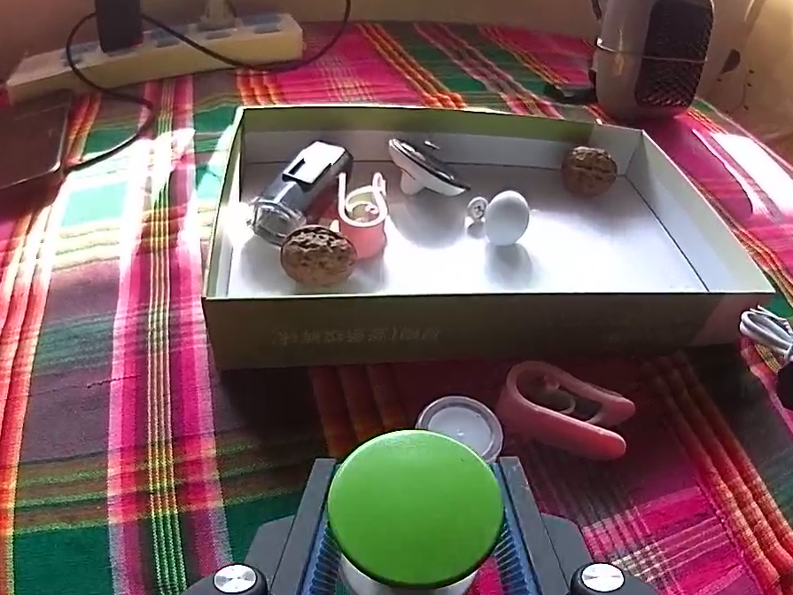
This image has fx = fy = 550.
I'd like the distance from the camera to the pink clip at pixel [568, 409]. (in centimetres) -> 18.6cm
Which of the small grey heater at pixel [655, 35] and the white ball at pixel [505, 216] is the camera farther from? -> the small grey heater
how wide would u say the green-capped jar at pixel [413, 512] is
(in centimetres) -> 3.3cm
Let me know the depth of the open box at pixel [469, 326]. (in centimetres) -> 19.3cm
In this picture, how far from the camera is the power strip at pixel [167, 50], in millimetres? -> 362mm
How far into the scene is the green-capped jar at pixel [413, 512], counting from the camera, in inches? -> 3.9in
